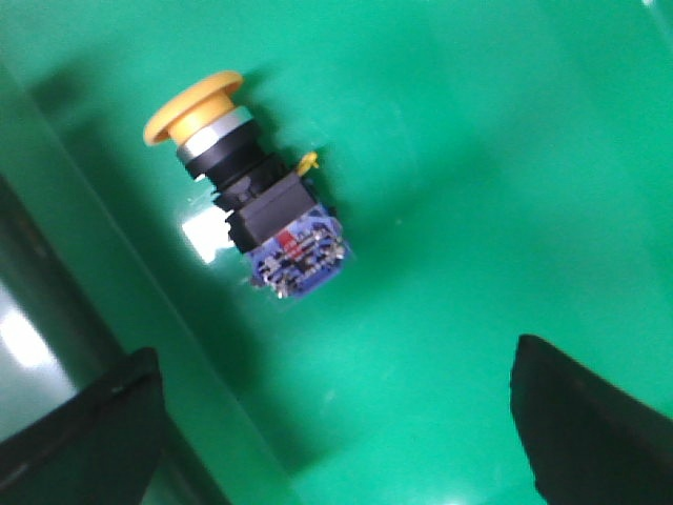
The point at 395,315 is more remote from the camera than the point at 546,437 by 10.7 cm.
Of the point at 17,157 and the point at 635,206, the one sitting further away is the point at 635,206.
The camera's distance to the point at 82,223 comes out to 17.3 cm.
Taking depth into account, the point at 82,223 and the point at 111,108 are 4.8 cm apart.
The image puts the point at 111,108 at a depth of 19.4 cm.
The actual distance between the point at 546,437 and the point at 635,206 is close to 14.0 cm.
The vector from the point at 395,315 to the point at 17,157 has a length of 14.2 cm.
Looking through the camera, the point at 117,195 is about 19.6 cm away.
